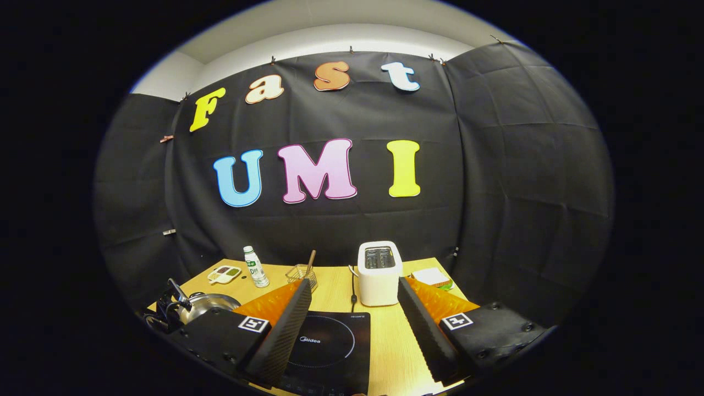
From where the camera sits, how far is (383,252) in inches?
21.38

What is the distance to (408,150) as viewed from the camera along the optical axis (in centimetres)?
83.2

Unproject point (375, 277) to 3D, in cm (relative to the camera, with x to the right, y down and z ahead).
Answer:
(6.2, 22.1, 42.0)

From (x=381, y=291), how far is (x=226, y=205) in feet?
3.013

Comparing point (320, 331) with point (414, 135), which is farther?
point (414, 135)

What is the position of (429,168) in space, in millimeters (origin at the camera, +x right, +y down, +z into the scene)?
(407, -206, 851)

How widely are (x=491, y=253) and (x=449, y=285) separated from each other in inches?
20.49

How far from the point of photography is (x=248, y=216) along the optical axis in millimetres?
832

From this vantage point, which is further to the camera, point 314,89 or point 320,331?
point 314,89

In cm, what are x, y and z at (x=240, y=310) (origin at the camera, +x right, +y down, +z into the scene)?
(-7.2, 7.8, 7.5)

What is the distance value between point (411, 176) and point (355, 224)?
39.6cm

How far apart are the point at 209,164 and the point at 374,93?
1.060m

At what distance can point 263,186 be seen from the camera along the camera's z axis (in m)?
0.817

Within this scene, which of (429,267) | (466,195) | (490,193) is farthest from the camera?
(466,195)

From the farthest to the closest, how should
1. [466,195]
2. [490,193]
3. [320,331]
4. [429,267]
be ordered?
[466,195]
[490,193]
[429,267]
[320,331]

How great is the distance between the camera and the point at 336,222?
863mm

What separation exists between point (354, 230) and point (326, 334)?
0.607m

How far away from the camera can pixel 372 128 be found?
808 millimetres

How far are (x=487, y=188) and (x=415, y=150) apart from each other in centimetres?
46.3

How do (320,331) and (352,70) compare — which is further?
(352,70)

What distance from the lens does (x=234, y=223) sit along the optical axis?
83.1cm

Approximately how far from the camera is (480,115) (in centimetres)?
66.3

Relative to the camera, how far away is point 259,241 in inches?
33.68
